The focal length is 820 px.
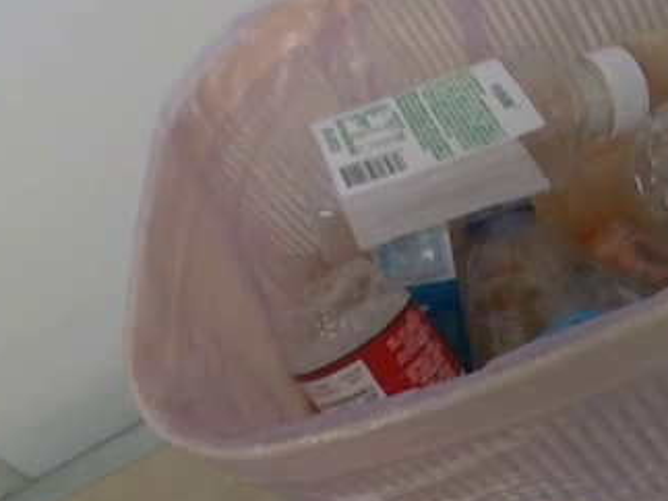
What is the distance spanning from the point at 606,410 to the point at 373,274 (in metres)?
0.16

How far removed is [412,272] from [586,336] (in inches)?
8.51

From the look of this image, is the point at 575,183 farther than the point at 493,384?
Yes

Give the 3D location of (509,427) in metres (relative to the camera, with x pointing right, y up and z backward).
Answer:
(0.042, -0.043, -0.205)

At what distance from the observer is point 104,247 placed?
0.69 metres

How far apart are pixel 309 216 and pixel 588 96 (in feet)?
0.47

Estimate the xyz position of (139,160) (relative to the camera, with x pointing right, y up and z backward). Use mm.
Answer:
(-155, 72, -635)

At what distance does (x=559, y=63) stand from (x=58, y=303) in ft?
1.65

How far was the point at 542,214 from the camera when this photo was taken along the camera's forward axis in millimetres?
399

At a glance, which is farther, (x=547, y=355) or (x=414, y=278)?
(x=414, y=278)

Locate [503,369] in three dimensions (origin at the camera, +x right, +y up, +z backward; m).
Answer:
(0.038, -0.027, -0.192)

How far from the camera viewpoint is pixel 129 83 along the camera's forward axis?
0.59 metres

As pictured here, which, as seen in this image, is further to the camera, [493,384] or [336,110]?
[336,110]

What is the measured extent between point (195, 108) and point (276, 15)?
2.29 inches

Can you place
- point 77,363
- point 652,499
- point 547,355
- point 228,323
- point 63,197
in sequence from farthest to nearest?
point 77,363
point 63,197
point 228,323
point 652,499
point 547,355

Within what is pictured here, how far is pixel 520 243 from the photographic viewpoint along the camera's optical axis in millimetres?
393

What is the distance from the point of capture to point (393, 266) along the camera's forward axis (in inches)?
15.77

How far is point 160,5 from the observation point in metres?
0.55

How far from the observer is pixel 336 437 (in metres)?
0.21

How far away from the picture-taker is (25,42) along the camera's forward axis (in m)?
0.56

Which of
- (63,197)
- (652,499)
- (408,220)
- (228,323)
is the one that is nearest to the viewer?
(652,499)

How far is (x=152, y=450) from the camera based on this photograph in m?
0.72

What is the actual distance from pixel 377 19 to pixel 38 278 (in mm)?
445
